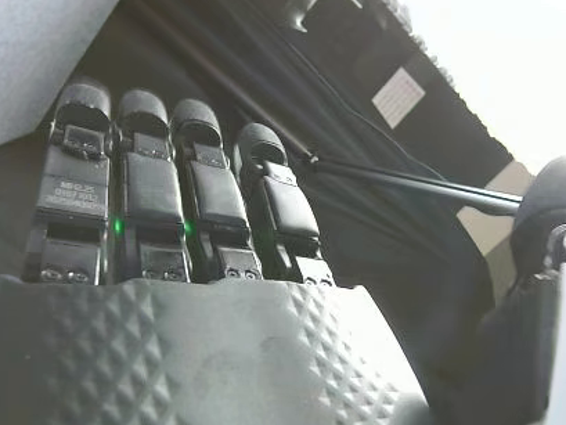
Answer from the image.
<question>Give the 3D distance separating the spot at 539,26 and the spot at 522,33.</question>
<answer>2.0 centimeters</answer>
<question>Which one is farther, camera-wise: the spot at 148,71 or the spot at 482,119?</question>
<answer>the spot at 148,71</answer>
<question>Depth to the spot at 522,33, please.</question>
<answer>55.1 centimeters</answer>
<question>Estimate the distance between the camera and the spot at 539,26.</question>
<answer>54.3 centimeters</answer>
